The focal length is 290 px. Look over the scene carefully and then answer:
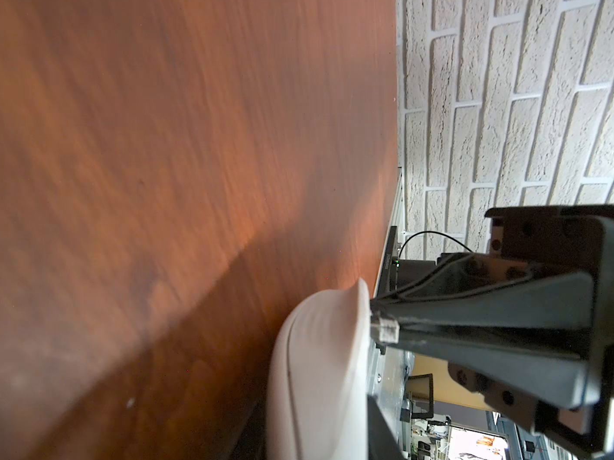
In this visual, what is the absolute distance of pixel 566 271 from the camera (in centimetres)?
12.1

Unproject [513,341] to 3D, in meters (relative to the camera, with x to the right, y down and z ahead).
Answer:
(0.090, 0.046, 0.122)

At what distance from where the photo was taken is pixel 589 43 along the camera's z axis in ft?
1.49

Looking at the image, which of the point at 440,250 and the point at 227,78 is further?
the point at 440,250

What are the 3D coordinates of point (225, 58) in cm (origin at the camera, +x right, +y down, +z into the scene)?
(-2.0, -4.0, 7.5)

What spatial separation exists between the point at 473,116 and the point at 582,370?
548 millimetres

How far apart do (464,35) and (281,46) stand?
54.0 cm

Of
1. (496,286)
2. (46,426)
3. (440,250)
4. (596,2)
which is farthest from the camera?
(440,250)

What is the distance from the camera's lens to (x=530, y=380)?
0.12 m

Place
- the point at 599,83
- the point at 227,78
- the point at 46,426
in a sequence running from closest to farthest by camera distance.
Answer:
the point at 46,426 → the point at 227,78 → the point at 599,83

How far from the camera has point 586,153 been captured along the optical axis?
53.4 cm

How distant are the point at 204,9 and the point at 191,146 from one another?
0.03 m

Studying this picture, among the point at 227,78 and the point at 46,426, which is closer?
the point at 46,426

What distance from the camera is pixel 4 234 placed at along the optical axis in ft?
0.13

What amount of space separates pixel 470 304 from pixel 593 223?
0.210 feet

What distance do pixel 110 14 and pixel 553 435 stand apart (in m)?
0.21

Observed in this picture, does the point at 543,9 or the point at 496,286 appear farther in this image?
the point at 543,9

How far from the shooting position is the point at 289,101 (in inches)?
4.31

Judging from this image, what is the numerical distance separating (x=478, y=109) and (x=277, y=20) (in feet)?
1.89

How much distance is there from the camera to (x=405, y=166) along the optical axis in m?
0.65

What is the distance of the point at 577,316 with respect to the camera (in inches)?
4.56

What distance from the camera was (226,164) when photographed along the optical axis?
77 mm

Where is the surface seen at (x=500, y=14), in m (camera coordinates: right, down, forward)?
(0.309, -0.323, 0.467)
